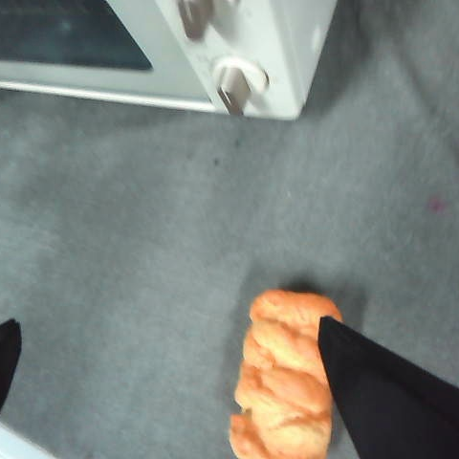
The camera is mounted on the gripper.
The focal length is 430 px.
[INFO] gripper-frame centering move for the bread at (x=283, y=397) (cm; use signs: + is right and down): [6.4, 10.7]
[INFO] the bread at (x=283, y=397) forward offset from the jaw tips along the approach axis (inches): 3.6
